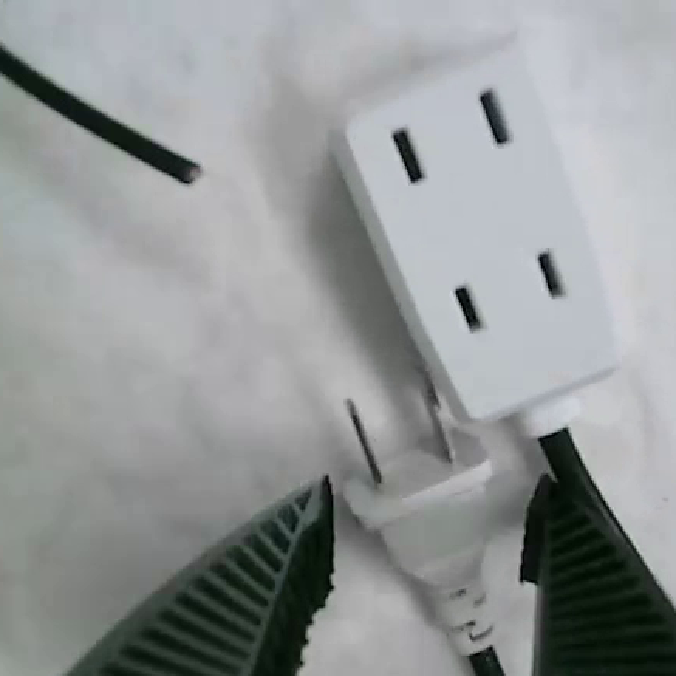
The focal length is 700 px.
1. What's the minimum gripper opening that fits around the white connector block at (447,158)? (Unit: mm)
28 millimetres wide.
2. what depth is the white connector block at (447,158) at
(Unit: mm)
Somewhere near 96 millimetres.
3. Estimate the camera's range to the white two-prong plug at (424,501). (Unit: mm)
Maybe 116 millimetres.
